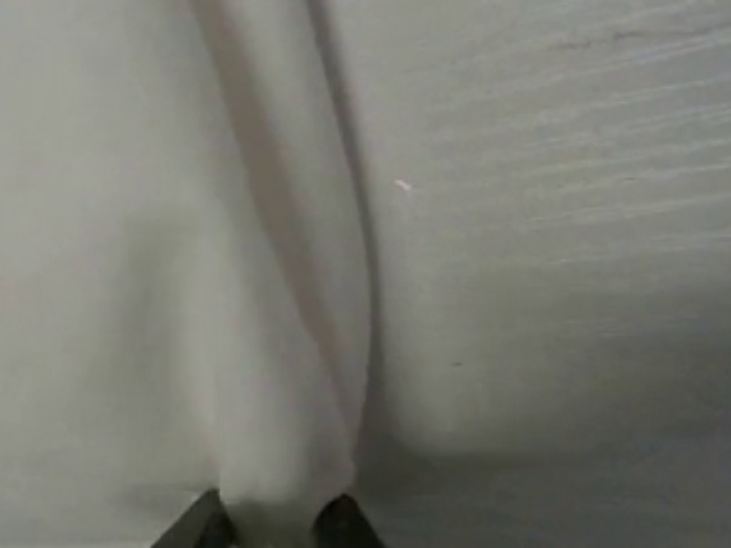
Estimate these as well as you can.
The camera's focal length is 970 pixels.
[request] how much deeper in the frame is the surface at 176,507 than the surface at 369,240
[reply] roughly 0.021 m
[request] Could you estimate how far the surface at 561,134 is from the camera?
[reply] roughly 0.111 m
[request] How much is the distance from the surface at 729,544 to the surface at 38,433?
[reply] roughly 0.105 m
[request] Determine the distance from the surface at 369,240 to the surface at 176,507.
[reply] roughly 0.055 m
